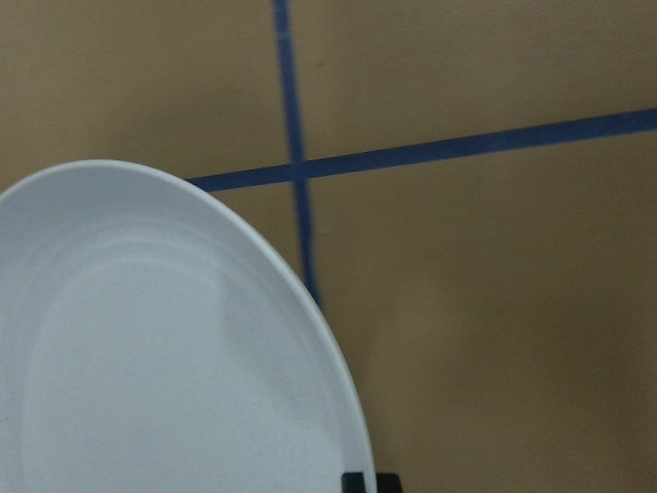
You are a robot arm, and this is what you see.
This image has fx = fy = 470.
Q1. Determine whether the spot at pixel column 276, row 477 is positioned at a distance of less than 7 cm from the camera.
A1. No.

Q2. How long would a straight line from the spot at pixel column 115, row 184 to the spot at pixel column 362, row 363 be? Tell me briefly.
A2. The distance is about 15.5 cm.

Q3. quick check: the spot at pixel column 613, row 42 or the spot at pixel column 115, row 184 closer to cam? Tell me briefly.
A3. The spot at pixel column 115, row 184 is closer to the camera.

